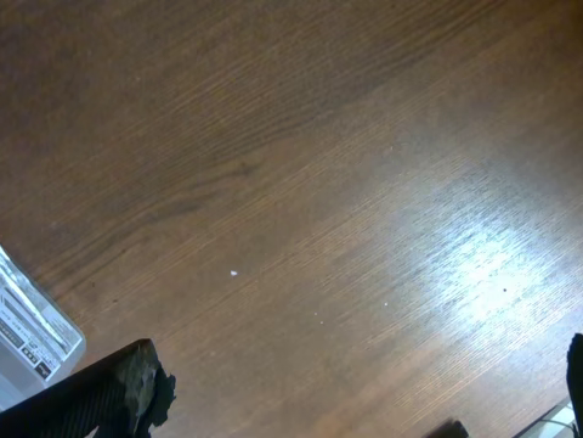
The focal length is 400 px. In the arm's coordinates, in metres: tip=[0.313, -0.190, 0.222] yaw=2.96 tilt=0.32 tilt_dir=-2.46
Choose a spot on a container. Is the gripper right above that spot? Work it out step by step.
Container: pixel (24, 341)
Where the gripper would land: (290, 207)
Gap right in the image: about -0.168 m
Gap up in the image: about -0.071 m
Image right, in the arm's axes = (cos(yaw), sin(yaw)) = (cos(2.96), sin(2.96)) = (-0.984, 0.181)
Image up, in the arm's axes = (-sin(yaw), cos(yaw)) = (-0.181, -0.984)
Move = gap right * image right + gap up * image up = -0.168 * (-0.984, 0.181) + (-0.071) * (-0.181, -0.984) = (0.178, 0.039) m
New position = tip + move = (0.313, -0.190) + (0.178, 0.039) = (0.491, -0.151) m
Distance to move = sqrt(0.178^2 + 0.039^2) = 0.182 m
Lined up (within 0.02 m)? 0.182 >= 0.02, so no
